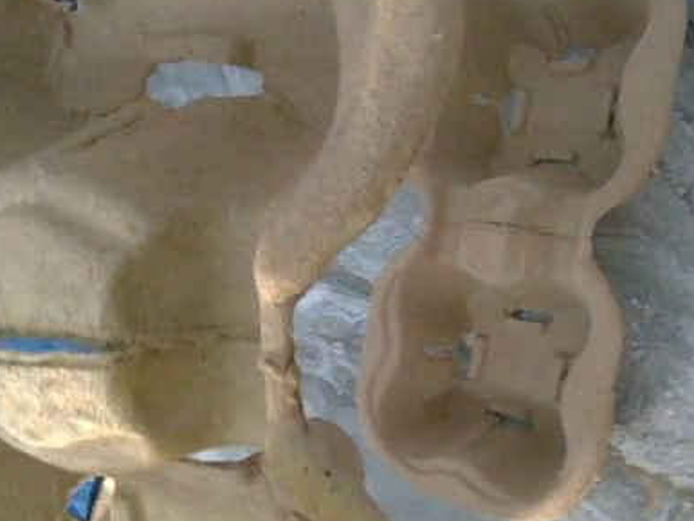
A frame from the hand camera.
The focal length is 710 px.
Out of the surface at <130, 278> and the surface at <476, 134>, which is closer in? the surface at <130, 278>
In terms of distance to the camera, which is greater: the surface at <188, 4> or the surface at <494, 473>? the surface at <494, 473>
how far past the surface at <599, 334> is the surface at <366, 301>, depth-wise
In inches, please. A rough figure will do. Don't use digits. five inches
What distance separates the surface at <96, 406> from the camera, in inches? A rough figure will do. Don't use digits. three inches
